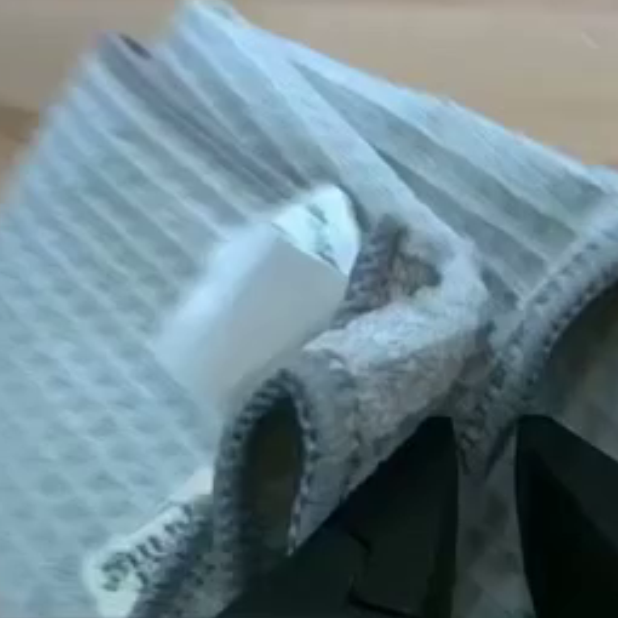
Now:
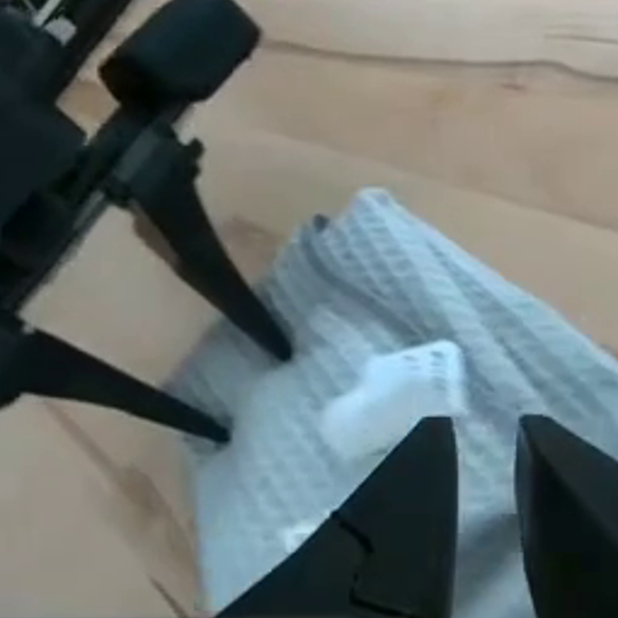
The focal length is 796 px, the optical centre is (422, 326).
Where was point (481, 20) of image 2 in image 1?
out of view
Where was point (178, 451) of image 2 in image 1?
out of view
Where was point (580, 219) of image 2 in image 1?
[344, 1]
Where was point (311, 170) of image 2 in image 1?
[62, 28]
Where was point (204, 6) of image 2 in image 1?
out of view
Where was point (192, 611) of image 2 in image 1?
out of view
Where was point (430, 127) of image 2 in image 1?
out of view
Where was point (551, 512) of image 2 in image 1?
on the gripper
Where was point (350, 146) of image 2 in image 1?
out of view
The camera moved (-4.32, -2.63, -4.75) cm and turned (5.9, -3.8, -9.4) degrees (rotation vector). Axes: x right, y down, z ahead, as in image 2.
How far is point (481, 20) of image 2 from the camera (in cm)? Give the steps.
Same point in image 1: out of view, so can't triangulate
Depth: about 32.4 cm
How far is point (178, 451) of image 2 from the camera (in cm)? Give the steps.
Same point in image 1: out of view, so can't triangulate
Depth: about 30.0 cm
